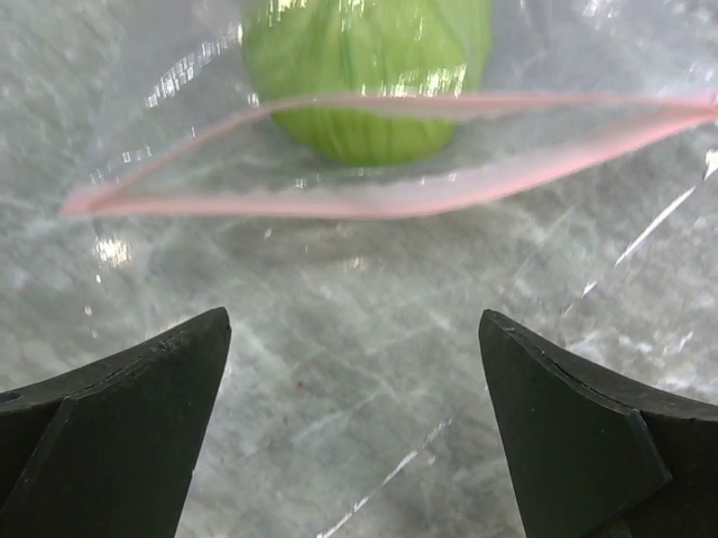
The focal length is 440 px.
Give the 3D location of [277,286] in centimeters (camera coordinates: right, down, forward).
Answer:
(-4.3, 0.9, 21.1)

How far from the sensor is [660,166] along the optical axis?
236 mm

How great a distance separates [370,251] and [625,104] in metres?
0.163

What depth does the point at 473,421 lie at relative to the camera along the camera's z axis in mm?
211

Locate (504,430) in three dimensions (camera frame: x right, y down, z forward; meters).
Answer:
(0.038, 0.046, 0.123)

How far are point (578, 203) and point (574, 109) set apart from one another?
5.2cm

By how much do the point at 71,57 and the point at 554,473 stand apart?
0.876 ft

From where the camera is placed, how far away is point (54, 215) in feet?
0.676

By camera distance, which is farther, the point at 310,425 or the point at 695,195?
the point at 695,195

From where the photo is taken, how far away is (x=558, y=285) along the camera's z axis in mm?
223

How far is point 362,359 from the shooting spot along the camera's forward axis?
210 millimetres

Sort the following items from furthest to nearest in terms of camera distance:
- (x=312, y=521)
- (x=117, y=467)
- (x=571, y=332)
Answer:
(x=571, y=332)
(x=312, y=521)
(x=117, y=467)

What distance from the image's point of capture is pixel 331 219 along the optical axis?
21.7 cm

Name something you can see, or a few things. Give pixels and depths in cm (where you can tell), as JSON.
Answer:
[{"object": "table", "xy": [338, 426], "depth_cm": 20.6}, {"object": "gaping clear zip-top bag", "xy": [338, 204]}]

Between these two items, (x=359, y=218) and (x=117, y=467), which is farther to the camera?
(x=359, y=218)

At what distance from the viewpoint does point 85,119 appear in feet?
0.698

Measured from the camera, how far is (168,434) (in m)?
0.107

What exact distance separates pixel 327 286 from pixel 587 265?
5.26 inches
